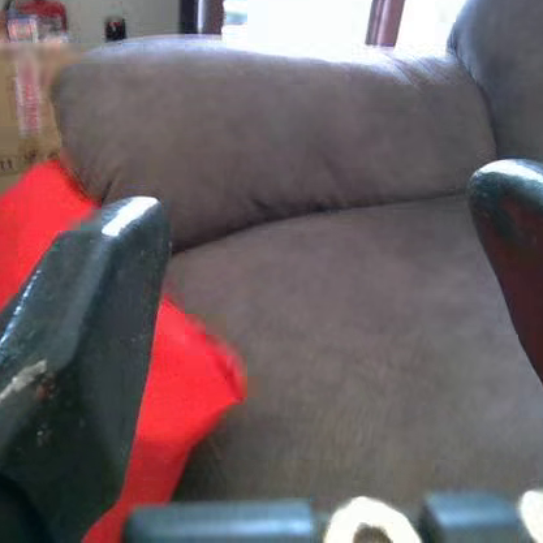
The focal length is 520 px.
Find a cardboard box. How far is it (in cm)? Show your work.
Location: (12, 74)
Edge pixels: (18, 44), (18, 136)
Span in pixels = 136 - 44 = 92 px
Actual span: about 19.7 cm
Depth = focal length * actual span / span in pixels = 520 * 19.7 / 92 = 111.3 cm
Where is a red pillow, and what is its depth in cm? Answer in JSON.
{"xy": [194, 380], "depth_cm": 30.1}
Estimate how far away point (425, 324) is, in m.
0.403
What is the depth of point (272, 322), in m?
0.407
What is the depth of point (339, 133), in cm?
58.9
